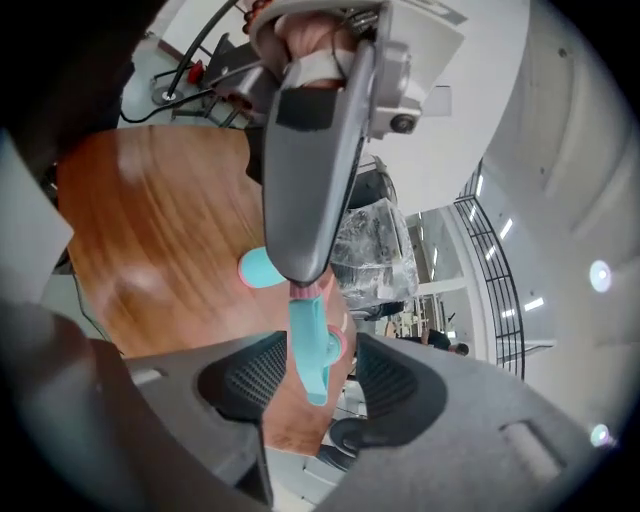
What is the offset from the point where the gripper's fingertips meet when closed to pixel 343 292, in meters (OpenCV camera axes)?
(0.124, 0.140, 0.693)

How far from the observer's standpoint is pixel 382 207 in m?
0.73

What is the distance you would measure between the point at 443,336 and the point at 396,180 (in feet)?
7.11

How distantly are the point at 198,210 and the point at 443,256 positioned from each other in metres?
5.06

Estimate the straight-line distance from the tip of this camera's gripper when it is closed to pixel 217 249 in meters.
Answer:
0.24

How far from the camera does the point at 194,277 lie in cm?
20.7

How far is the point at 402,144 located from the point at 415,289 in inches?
56.20

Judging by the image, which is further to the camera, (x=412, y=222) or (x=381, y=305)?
(x=412, y=222)

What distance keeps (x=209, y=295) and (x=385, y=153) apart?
1.80m

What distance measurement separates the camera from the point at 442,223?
133.87 inches

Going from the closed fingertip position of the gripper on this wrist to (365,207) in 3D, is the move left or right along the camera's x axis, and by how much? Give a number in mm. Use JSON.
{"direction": "right", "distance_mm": 238}

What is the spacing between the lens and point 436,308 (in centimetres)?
317.8

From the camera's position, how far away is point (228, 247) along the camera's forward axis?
27.0 cm

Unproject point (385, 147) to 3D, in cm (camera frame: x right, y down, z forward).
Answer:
(64.1, -110.0, 126.3)

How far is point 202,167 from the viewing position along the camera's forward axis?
0.23 m

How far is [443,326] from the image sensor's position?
3.33 meters

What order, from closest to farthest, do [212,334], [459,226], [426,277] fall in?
[212,334] → [459,226] → [426,277]

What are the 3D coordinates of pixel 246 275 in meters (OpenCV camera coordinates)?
(-0.142, 0.035, 0.268)

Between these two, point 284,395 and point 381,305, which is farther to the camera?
point 381,305

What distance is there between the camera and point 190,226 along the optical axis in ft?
0.69

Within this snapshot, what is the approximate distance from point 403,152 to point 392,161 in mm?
153

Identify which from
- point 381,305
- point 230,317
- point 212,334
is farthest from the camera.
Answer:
point 381,305

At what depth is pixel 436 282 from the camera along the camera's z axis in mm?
2949

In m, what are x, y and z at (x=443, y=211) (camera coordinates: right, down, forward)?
(3.273, -1.221, 3.341)

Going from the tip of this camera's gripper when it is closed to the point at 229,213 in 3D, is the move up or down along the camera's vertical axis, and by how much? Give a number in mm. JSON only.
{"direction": "up", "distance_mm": 144}

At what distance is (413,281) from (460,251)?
3476mm
